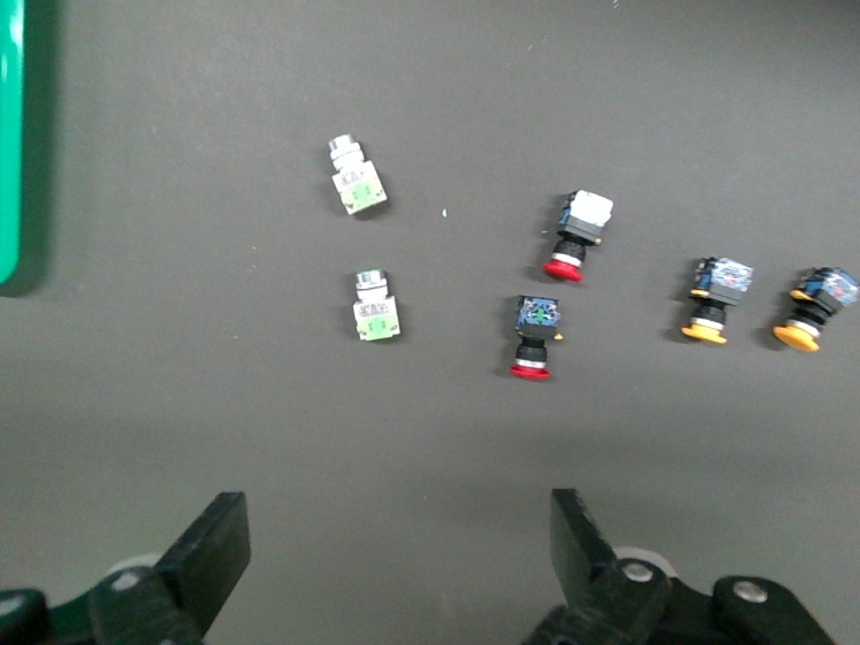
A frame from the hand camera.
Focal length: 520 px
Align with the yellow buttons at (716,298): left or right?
right
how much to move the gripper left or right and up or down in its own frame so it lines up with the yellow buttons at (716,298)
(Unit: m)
right 0.272, up 0.061
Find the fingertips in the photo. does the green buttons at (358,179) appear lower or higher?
higher
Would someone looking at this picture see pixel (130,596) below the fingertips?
yes
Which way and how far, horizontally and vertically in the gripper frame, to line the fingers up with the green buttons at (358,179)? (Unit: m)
left 0.055, up 0.165
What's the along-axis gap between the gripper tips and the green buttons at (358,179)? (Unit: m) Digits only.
0.298
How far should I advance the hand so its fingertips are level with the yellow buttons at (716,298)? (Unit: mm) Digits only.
323
